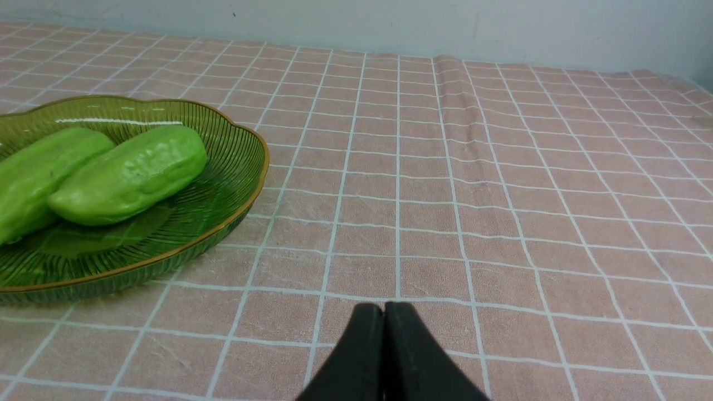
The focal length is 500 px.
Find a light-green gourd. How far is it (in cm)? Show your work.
Position in the image: (147, 169)
Edges: (60, 216), (201, 139)
Size in the image = sqrt((201 - 60)^2 + (216 - 139)^2) = 161 px
Real size ≈ 11.1 cm
Distance = focal length * real size / size in the image = 500 * 11.1 / 161 = 34.5 cm
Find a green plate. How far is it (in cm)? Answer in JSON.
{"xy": [73, 262], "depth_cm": 32.9}
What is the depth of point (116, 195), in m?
0.34
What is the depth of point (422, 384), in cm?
8.0
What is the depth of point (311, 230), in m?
0.38
